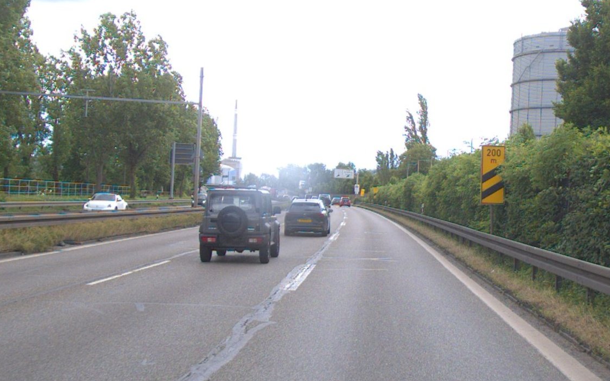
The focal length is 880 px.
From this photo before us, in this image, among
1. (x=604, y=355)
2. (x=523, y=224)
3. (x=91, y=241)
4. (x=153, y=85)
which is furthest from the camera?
(x=153, y=85)

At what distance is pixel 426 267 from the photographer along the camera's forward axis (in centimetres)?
2021

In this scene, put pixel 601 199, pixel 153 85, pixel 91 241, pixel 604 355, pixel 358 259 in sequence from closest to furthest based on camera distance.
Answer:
pixel 604 355, pixel 601 199, pixel 358 259, pixel 91 241, pixel 153 85

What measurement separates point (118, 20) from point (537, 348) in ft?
251

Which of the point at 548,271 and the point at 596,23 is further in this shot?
the point at 596,23

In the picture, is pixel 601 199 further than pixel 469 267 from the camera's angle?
No

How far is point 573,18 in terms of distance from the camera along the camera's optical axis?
30425 millimetres

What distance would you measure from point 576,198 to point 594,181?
2.49 ft

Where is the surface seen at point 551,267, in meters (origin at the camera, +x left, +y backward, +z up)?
(-3.89, -13.57, -1.17)

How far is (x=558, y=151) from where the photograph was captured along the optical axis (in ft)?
54.5

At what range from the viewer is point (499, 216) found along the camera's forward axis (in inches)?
924

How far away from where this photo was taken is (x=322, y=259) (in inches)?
891

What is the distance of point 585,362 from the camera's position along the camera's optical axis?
841 cm

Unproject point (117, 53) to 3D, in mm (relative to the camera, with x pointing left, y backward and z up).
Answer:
(16661, -81255, 11710)

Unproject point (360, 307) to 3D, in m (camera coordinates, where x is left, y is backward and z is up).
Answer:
(-0.82, -12.86, -1.62)

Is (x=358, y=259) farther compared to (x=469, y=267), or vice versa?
(x=358, y=259)

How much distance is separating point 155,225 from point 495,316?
82.6 ft

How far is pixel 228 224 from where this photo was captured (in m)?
19.9

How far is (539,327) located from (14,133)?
69.8 m

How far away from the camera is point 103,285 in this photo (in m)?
15.4

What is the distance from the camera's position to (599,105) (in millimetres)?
28743

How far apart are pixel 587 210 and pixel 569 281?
1425mm

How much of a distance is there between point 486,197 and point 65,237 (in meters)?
12.2
